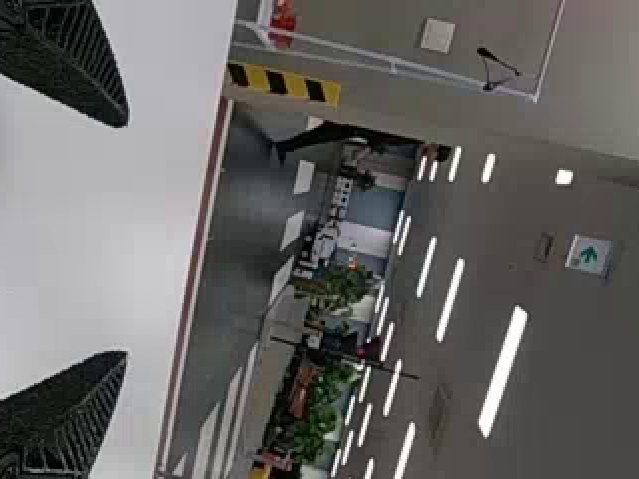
Depth to point column 240, row 102, please. Answer in a sentence.
The camera is 3.26 meters from point column 240, row 102.
Depth to point column 164, row 144, please. Answer in a sentence.
The camera is 0.40 meters from point column 164, row 144.
Depth to point column 436, row 96, please. Answer in a sentence.
The camera is 1.92 meters from point column 436, row 96.
Depth to point column 524, row 34, please. Answer in a sentence.
The camera is 1.85 meters from point column 524, row 34.
Depth to point column 344, row 254, please. Answer in a sentence.
The camera is 12.83 meters from point column 344, row 254.
Depth to point column 218, row 408, please. Answer in a sentence.
The camera is 4.92 meters from point column 218, row 408.
What's the z-distance of point column 242, row 282 from the camera? Tell me briefly.
4.73 meters.
How far is point column 242, row 282 to point column 164, row 144? Answer in a sentence.
That's roughly 4.42 meters.
